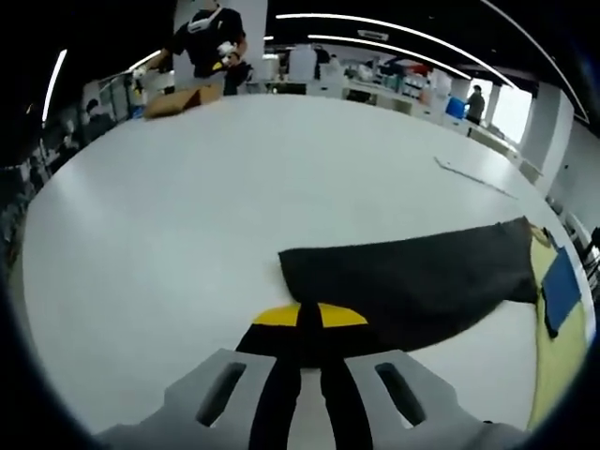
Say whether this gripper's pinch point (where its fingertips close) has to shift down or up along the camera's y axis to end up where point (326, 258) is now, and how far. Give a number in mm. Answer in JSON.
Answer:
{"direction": "up", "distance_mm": 22}

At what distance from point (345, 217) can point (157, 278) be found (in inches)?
7.31

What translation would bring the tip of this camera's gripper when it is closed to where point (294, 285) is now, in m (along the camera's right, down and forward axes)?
(-0.007, -0.006, 0.008)

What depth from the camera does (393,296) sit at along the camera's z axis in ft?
0.421

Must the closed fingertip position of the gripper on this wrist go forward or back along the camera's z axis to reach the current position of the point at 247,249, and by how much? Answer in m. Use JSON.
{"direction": "forward", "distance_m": 0.035}

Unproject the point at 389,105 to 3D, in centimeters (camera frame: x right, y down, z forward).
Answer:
(179.9, -256.7, 361.2)

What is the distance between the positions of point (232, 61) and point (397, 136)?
830 millimetres

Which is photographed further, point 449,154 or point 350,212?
point 449,154

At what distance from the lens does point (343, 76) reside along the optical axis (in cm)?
176.2

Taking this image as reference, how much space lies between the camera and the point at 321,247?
0.545 ft

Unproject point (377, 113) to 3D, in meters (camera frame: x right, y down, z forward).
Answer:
(0.258, -0.402, 0.637)

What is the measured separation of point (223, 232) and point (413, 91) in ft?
18.697

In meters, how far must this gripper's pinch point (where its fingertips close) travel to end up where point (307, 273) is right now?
0.020

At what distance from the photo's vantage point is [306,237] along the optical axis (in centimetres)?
17.3

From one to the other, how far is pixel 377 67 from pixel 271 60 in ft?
14.752

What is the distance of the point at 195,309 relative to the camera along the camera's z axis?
0.376 ft

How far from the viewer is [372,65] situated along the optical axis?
428.4 centimetres

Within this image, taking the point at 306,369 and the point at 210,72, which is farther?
the point at 210,72

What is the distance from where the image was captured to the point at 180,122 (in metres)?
0.498

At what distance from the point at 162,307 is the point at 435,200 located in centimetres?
32.7

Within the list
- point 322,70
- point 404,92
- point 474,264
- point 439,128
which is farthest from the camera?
point 404,92

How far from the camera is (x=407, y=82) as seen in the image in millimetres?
4032

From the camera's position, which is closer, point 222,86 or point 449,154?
point 449,154

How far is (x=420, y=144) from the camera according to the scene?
0.418m

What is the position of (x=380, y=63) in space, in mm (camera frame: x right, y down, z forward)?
(2103, -4629, 4183)

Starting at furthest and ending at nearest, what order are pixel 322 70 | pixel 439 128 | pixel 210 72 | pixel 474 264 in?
pixel 322 70
pixel 210 72
pixel 439 128
pixel 474 264

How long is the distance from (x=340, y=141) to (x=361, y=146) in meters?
0.042
